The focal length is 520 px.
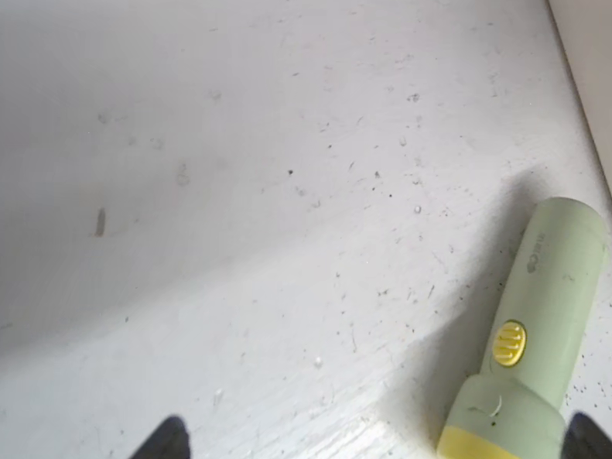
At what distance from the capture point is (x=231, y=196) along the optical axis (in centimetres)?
19.7

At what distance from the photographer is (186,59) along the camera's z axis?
19.2 cm

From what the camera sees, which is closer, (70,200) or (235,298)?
(70,200)

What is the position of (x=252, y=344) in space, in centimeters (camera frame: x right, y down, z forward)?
(-1.8, 3.7, 20.0)

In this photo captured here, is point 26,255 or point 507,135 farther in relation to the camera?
point 507,135

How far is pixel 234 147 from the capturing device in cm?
19.8

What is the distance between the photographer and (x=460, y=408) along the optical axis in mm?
213

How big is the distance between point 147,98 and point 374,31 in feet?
0.333

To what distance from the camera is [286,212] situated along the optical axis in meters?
0.206

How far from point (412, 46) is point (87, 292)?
162 millimetres

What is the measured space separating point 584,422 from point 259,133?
145mm

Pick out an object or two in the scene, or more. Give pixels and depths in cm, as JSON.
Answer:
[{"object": "pale green flashlight", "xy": [531, 346], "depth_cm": 21.1}]

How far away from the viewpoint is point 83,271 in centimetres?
17.9

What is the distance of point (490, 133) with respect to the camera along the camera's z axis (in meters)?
0.250

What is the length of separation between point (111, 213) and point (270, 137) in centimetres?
6.1

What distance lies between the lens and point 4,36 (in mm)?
170

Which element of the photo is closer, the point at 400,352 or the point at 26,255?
the point at 26,255

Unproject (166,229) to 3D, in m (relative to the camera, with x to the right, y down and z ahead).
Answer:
(-0.046, -0.002, 0.189)
